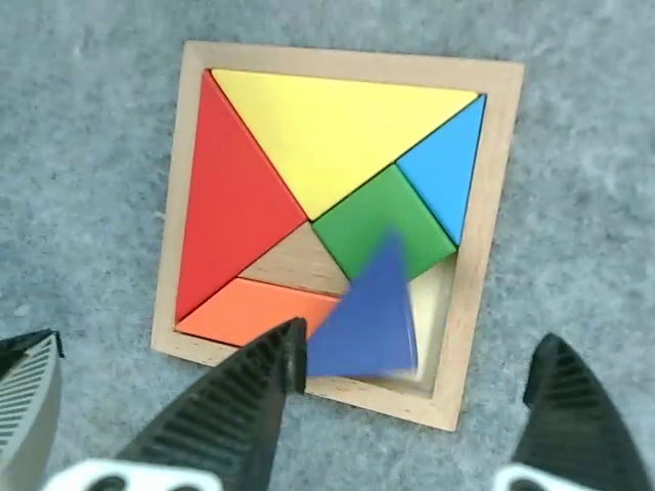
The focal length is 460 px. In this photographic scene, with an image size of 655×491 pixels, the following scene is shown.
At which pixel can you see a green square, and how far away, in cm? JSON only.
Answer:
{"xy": [378, 219], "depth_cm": 15.5}

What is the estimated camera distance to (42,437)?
0.144 m

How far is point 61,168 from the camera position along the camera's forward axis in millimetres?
203

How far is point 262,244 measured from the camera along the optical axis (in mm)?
168

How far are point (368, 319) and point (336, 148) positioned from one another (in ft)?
0.197

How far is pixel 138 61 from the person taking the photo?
0.189 m

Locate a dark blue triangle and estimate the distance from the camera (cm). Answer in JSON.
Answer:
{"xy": [368, 318], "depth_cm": 15.9}

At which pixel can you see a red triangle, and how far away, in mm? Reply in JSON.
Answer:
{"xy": [236, 205], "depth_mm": 170}

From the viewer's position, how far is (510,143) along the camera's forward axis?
15.3 centimetres

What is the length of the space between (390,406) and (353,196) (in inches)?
2.89

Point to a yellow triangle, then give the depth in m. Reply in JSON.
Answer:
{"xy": [328, 123], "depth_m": 0.159}

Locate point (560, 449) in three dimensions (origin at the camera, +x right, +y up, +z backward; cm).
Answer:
(3.8, -3.5, -8.0)

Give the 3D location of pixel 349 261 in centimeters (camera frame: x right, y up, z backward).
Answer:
(0.4, -0.5, -15.9)

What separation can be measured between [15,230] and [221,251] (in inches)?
4.36

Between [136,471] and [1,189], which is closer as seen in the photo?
[136,471]

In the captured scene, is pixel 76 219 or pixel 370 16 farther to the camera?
pixel 76 219

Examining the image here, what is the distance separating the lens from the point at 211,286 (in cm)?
17.5

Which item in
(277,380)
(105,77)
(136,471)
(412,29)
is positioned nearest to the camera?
(136,471)

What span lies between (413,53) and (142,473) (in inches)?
5.74

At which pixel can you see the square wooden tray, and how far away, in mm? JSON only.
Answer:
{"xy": [480, 247], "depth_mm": 149}

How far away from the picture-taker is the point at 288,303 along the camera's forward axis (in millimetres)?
166

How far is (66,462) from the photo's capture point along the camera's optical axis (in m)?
0.212
